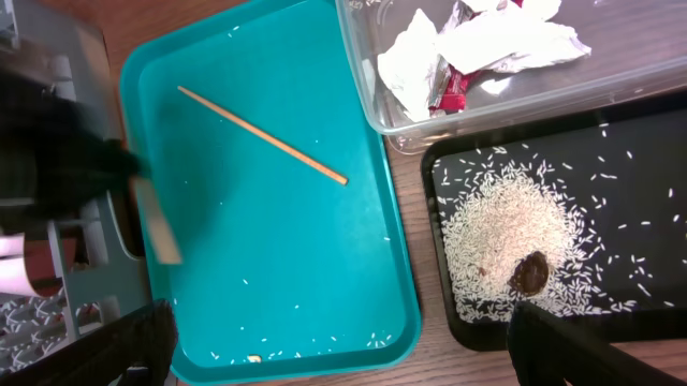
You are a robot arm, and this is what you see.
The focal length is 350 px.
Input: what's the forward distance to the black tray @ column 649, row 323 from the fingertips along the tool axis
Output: ~15.2 cm.
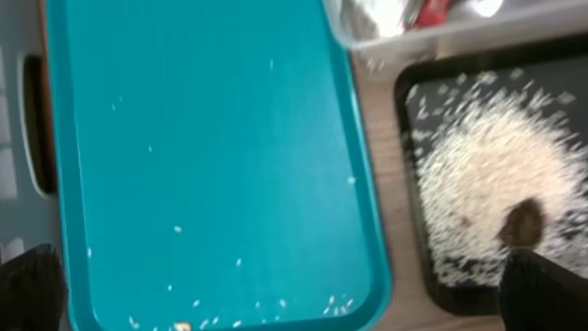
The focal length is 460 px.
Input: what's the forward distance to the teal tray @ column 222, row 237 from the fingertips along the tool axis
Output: ~25.4 cm.
